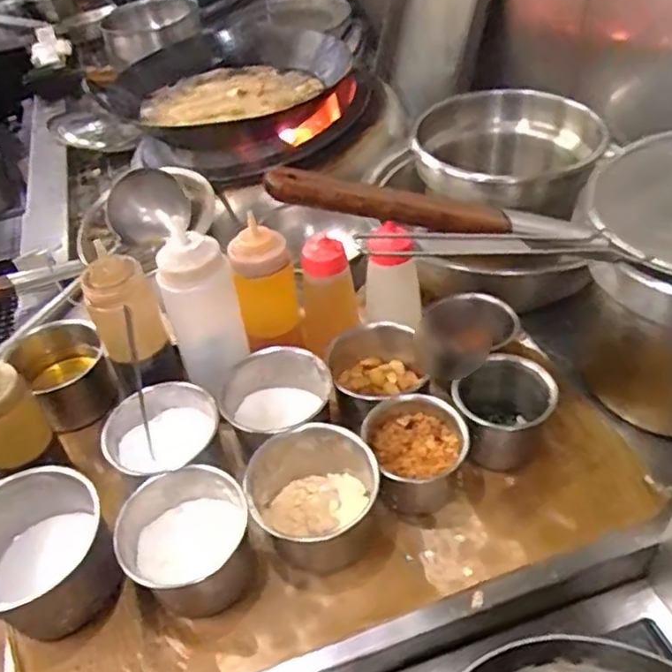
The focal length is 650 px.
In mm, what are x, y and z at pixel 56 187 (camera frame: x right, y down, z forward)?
(-604, -321, 1366)

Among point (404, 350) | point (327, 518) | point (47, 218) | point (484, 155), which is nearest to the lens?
point (327, 518)

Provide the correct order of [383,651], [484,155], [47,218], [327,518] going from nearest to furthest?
[383,651]
[327,518]
[484,155]
[47,218]

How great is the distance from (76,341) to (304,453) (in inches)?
14.06

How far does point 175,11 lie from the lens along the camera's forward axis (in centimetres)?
151.7

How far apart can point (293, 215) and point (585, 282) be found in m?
0.409

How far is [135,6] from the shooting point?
1.539 m

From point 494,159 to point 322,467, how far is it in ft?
1.788

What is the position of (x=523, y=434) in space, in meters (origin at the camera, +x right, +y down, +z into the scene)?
(0.199, 0.104, 0.701)

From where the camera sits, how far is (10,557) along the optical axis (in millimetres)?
629

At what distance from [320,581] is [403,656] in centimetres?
10.2

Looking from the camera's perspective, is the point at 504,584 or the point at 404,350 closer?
the point at 504,584

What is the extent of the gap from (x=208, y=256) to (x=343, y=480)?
0.268 m

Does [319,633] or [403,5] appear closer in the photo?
[319,633]

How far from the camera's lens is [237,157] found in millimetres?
1106

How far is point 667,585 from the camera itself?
65.9cm

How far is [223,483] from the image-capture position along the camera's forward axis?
61.6 centimetres

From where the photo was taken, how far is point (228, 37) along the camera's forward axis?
1.241 metres

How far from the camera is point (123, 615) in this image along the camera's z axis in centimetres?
60.4

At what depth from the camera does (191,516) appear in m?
0.638

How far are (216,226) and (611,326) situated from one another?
0.703 meters

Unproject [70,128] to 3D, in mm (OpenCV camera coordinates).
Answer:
(-586, -458, 1391)

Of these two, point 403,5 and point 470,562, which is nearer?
point 470,562
